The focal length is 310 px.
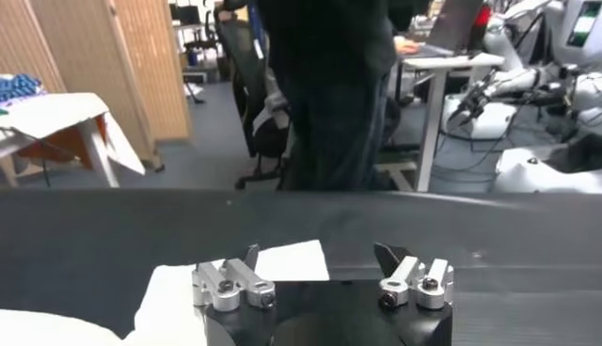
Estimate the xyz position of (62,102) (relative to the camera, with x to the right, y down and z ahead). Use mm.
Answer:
(-736, -232, 937)

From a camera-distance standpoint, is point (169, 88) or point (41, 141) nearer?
point (41, 141)

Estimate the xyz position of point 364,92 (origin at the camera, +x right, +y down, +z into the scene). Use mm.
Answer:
(147, -203, 738)

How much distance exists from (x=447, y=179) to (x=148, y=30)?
7.165ft

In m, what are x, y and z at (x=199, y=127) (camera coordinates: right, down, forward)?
(-1.003, -0.490, 3.006)

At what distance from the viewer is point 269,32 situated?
77.2cm

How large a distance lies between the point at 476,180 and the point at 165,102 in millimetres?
2240

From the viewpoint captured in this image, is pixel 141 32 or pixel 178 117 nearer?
pixel 141 32

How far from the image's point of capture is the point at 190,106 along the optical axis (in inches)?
143.30

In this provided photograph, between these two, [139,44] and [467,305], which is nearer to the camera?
[467,305]

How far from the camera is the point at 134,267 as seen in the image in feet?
1.014

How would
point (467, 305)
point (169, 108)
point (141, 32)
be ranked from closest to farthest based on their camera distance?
1. point (467, 305)
2. point (141, 32)
3. point (169, 108)

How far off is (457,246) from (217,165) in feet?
6.968

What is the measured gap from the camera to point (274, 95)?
1459mm

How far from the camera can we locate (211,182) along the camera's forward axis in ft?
6.744

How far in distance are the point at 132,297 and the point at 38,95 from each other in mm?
1059

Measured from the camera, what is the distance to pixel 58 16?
1.770m

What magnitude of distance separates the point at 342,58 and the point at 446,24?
925mm

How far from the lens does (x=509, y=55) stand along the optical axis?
2125 mm

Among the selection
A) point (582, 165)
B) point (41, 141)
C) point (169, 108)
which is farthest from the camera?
point (169, 108)

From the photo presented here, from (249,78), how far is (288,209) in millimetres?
1202

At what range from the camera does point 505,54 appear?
2.122m

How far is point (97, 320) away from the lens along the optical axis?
0.258 metres
